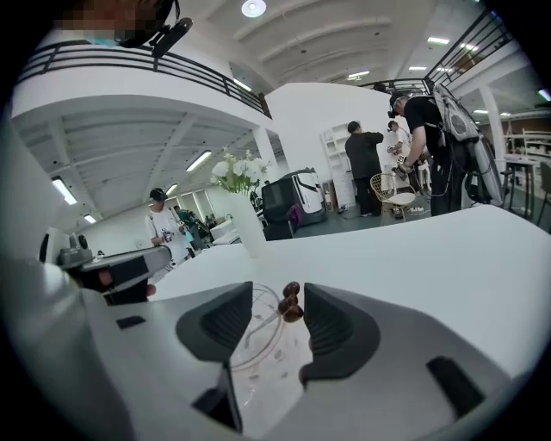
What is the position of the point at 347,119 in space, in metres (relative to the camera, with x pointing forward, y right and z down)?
(2.542, 1.738, -2.525)

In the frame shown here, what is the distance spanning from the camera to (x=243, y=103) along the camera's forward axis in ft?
7.536

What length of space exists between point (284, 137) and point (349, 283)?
4107mm

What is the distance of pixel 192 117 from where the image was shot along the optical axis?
159.3 cm

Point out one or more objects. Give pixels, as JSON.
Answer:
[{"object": "spoon", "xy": [291, 302]}]

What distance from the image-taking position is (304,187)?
247.0 cm

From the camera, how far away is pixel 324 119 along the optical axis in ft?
9.105

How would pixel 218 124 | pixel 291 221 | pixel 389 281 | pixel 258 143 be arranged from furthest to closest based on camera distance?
pixel 258 143, pixel 218 124, pixel 291 221, pixel 389 281

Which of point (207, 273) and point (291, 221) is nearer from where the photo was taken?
point (207, 273)

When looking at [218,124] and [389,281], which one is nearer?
[389,281]

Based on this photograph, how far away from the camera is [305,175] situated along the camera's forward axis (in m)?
2.439

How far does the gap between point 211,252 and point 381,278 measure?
0.626 meters

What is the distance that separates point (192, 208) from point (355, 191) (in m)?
6.393

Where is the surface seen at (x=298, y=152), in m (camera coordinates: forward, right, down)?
(3.427, 0.579, -1.909)

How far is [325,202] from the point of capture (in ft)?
10.574

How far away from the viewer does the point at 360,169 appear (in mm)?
1807

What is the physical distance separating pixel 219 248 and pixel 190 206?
6.124m

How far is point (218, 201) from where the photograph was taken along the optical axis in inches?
235.59
